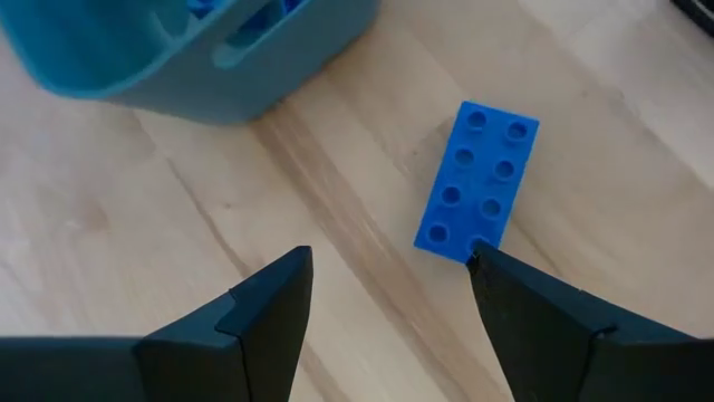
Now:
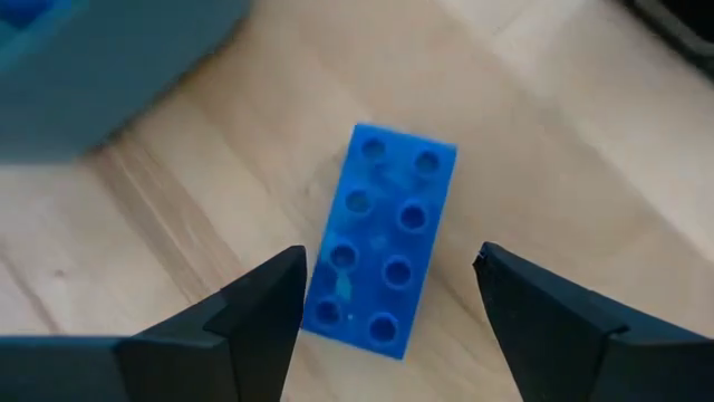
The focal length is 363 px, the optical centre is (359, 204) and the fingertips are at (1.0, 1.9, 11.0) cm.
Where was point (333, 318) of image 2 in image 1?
[441, 238]
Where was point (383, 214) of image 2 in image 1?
[482, 166]
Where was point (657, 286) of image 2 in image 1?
[694, 238]
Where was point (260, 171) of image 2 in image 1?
[381, 137]
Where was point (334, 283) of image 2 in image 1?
[444, 214]
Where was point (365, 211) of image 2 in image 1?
[469, 164]
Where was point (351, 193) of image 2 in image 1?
[459, 151]
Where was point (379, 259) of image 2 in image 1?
[478, 198]
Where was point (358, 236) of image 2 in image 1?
[463, 181]
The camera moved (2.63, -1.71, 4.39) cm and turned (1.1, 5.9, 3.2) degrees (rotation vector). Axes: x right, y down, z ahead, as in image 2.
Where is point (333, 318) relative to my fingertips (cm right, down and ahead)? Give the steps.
Match in image 1: (441, 238)
Lens distortion: small
With the camera's turn undone = (441, 238) rotated by (-1.1, -5.9, -3.2) degrees = (405, 241)
Parallax in y = 241 - 318 = -77 px
Pixels from centre = 241 - 204 = 37 px
Depth = (focal length × move down - pixels from centre × move ahead) / parallax = (363 × (-1.71) - 37 × 4.39) / (-77) = (-620.73 - 162.43) / (-77) = -783.16 / (-77) = 10.2 cm
Right of the camera = (x - centre x) × depth / focal length = (333 - 359) × 10.2 / 363 = -0.7 cm
Down from the camera = (y - centre y) × depth / focal length = (318 - 204) × 10.2 / 363 = 3.2 cm
From the fingertips = (right, down, depth) - fingertips = (-0.7, 3.2, 10.2) - (1.0, 1.9, 11.0) = (-1.7, 1.3, -0.8) cm
Between the fingers? yes
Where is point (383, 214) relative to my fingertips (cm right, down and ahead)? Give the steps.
Match in image 1: (482, 166)
Lens distortion: small
With the camera's turn undone = (482, 166) rotated by (-1.1, -5.9, -3.2) degrees = (439, 168)
Parallax in x = 439 - 383 = 56 px
Pixels from centre = 439 - 359 = 80 px
Depth = (focal length × move right - pixels from centre × move ahead) / parallax = (363 × 2.63 - 80 × 4.39) / 56 = (954.69 - 351.2) / 56 = 603.49 / 56 = 10.8 cm
Right of the camera = (x - centre x) × depth / focal length = (383 - 359) × 10.8 / 363 = 0.7 cm
Down from the camera = (y - centre y) × depth / focal length = (214 - 204) × 10.8 / 363 = 0.3 cm
From the fingertips = (right, down, depth) - fingertips = (0.7, 0.3, 10.8) - (1.0, 1.9, 11.0) = (-0.3, -1.6, -0.2) cm
Between the fingers? maybe
